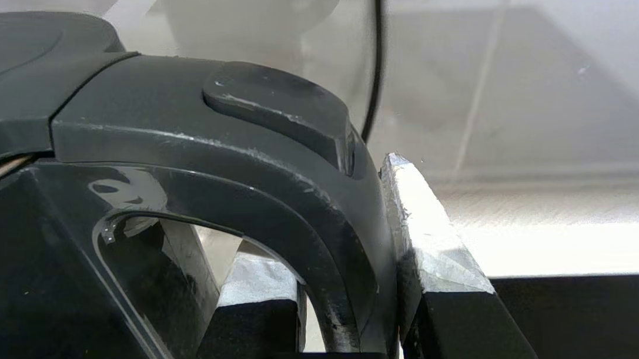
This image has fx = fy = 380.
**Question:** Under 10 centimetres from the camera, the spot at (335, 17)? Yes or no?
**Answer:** no

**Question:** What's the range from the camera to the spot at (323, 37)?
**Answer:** roughly 25.3 centimetres

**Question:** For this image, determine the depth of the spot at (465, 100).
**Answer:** roughly 28.5 centimetres

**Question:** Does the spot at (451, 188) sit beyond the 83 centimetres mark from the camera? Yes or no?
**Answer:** no

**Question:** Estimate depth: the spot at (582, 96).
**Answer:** roughly 28.4 centimetres

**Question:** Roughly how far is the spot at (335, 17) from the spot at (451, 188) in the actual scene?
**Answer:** roughly 18.5 centimetres

